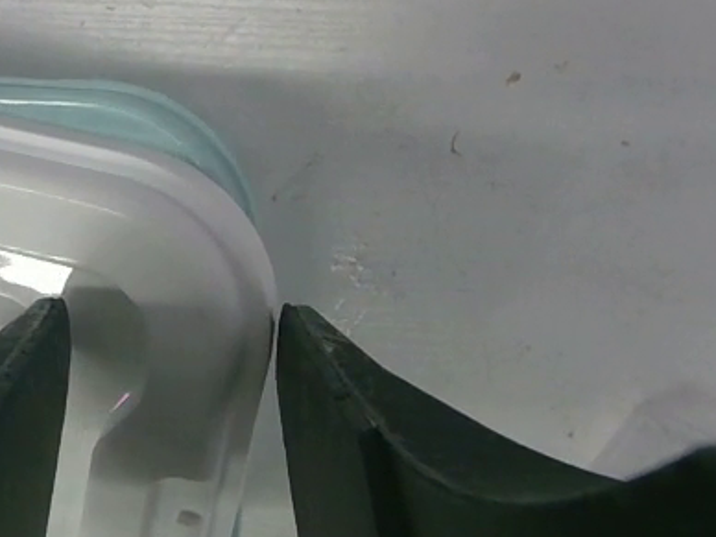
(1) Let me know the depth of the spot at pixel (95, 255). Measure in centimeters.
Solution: 13.9 centimeters
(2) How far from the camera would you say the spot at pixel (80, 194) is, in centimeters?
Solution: 13.7 centimeters
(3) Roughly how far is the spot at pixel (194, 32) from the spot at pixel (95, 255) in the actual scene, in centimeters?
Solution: 16.1 centimeters
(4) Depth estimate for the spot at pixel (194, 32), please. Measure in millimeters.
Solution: 277 millimeters
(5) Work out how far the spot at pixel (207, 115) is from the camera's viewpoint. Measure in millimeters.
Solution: 286 millimeters
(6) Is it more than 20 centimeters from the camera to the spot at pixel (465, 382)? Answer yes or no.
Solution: yes
